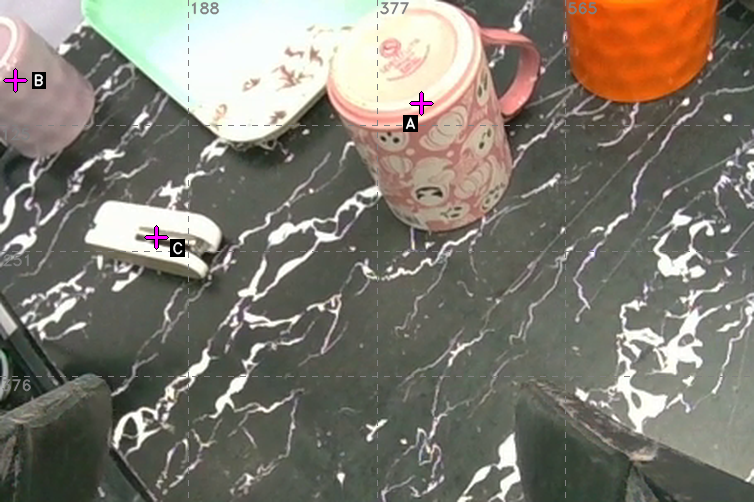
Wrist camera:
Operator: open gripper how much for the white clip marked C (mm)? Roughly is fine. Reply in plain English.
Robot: The real-world width of the white clip marked C is close to 43 mm.
